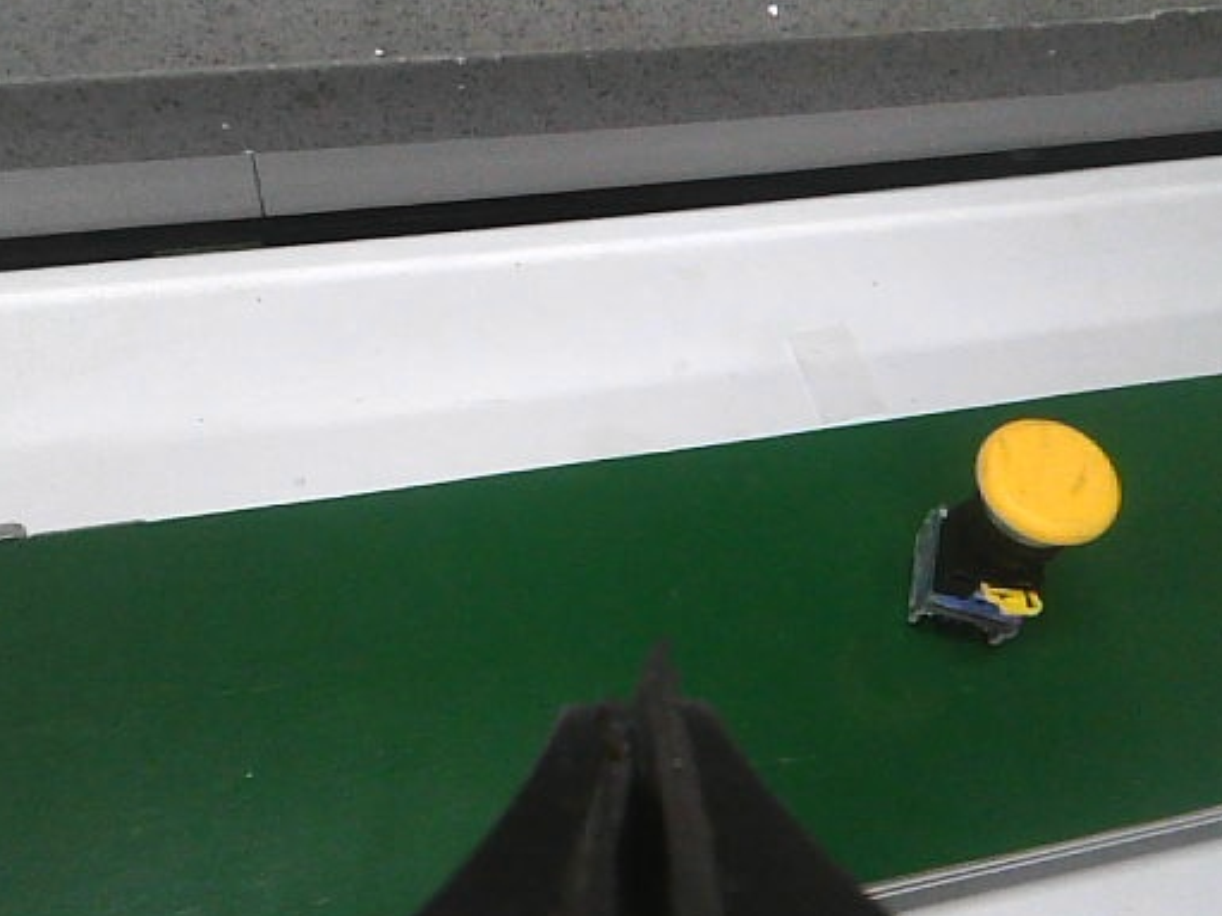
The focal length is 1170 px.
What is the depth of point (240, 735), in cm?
32.6
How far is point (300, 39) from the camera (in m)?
0.423
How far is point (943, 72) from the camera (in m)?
0.493
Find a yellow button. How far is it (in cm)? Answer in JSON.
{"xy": [1046, 481], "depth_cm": 31.8}
